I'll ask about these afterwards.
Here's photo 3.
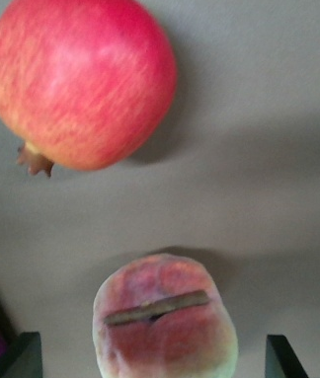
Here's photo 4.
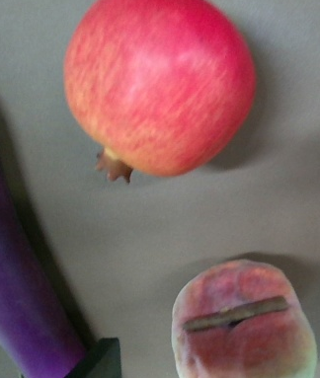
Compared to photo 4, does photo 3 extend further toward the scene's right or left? right
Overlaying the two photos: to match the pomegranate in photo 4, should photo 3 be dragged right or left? right
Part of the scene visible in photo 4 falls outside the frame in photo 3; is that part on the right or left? left
